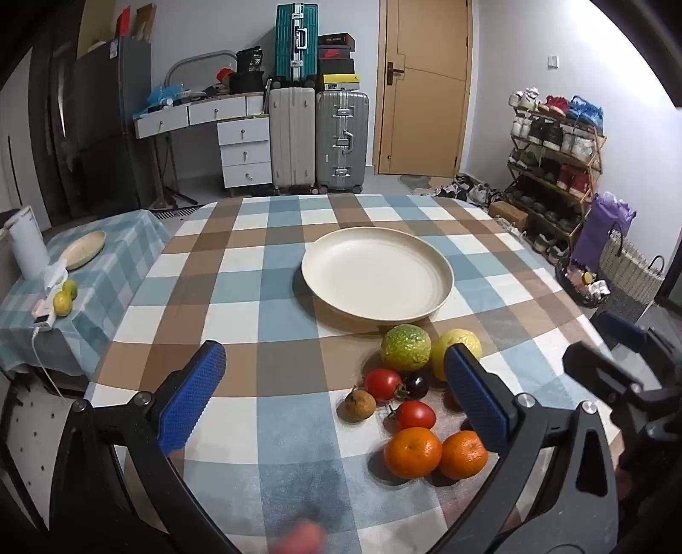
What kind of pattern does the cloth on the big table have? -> It has a checked pattern of blue, brown and white squares.
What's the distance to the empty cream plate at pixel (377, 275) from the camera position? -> 0.35 meters
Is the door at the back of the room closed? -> Yes, the door at the back is closed.
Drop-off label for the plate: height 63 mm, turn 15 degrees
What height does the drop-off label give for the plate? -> 63 mm
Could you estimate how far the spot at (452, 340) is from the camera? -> 0.21 meters
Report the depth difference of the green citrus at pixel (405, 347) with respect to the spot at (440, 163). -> -2.14 meters
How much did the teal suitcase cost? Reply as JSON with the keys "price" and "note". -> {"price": null, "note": "The photo doesn't show what the suitcase cost."}
